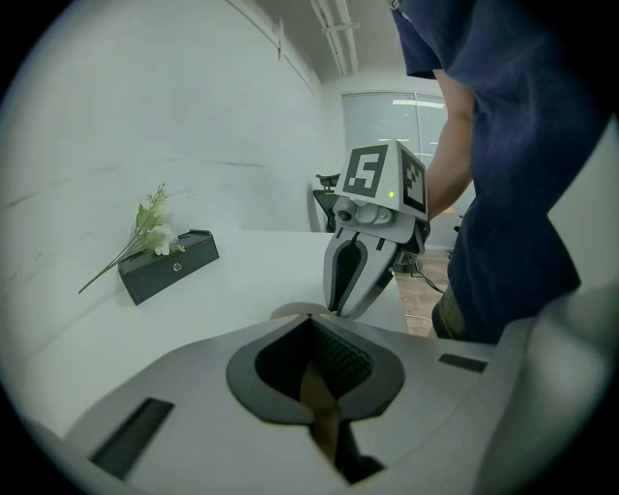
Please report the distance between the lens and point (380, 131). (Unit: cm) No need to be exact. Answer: ~169 cm
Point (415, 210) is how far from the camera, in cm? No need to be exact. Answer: ~12 cm
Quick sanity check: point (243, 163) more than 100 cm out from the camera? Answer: no
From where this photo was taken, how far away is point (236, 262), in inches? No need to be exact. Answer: ~14 in
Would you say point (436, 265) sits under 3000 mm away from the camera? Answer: yes
